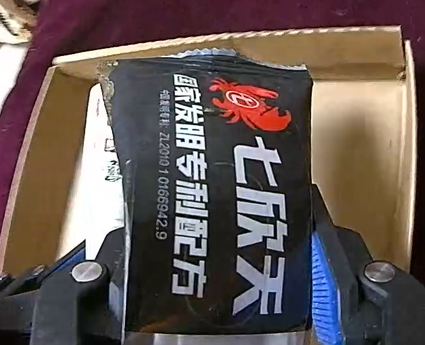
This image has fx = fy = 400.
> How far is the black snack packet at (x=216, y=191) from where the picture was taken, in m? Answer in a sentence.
It's roughly 0.096 m from the lens.
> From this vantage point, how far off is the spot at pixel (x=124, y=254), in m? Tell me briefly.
Roughly 0.089 m.
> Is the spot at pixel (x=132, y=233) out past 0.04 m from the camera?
yes
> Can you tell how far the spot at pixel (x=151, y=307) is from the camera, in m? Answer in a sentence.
The spot at pixel (x=151, y=307) sits about 0.086 m away.
